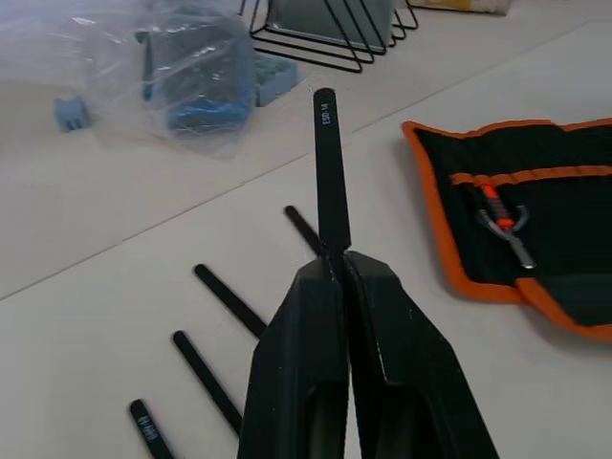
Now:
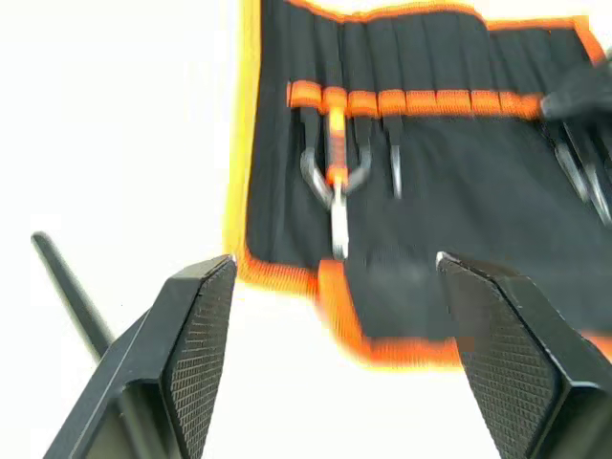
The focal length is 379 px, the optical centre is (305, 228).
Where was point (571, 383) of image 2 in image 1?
out of view
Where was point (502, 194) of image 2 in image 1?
out of view
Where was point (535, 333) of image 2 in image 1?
on the gripper
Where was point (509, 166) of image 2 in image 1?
out of view
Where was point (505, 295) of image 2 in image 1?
on the gripper
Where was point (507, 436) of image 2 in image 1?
on the gripper
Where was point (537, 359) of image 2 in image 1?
on the gripper
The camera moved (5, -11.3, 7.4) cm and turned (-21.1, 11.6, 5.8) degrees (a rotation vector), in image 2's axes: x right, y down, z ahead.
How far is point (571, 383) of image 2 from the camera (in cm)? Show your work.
Match in image 1: out of view, so can't triangulate
Depth by eye: about 5.5 cm
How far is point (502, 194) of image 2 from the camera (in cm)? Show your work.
Match in image 1: out of view, so can't triangulate
Depth by eye: about 19.0 cm
